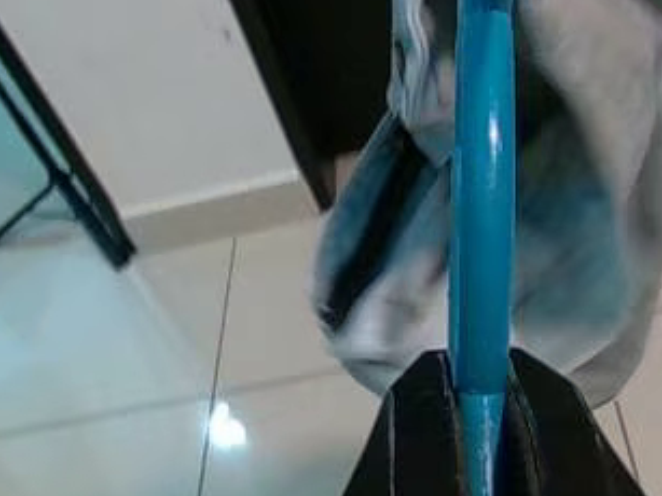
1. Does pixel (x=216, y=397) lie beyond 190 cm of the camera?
no
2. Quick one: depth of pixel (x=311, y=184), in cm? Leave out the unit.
135.4
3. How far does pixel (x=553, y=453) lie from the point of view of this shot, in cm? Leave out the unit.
7.6
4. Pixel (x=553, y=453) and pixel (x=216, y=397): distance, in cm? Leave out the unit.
111.2
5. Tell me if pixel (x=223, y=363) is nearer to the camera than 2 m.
yes
